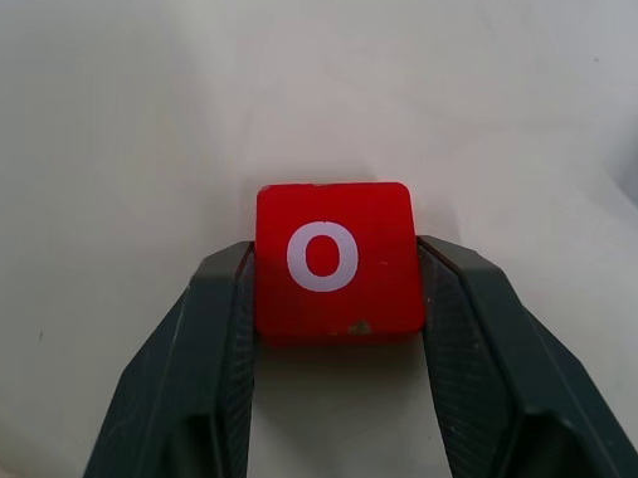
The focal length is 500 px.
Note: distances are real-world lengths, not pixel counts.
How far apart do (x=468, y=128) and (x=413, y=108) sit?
1.5 cm

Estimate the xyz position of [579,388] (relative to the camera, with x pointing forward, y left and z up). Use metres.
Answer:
(0.062, -0.032, -0.018)

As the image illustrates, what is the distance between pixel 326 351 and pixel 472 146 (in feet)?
0.200

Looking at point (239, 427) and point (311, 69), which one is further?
point (311, 69)

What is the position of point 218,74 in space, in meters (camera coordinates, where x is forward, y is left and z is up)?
(0.127, 0.026, 0.043)

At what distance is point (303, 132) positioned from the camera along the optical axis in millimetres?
121

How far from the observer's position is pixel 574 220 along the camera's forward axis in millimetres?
114

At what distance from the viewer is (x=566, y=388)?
62mm

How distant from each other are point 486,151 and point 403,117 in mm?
22

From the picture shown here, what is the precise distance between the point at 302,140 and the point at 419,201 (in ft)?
0.104

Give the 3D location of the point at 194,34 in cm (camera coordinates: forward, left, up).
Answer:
(13.2, 3.4, 5.6)

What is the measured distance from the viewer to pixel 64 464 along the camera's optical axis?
90 millimetres

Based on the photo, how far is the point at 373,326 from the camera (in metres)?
0.090

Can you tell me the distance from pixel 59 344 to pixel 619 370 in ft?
0.374

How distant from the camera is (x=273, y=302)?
3.58 inches

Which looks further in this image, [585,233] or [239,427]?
[585,233]

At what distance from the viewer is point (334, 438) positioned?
9.6 cm

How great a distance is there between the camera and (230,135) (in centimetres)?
12.1

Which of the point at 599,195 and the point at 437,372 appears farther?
the point at 599,195

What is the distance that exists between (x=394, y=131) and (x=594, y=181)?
0.049 m

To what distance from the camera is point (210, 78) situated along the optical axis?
12.7 centimetres
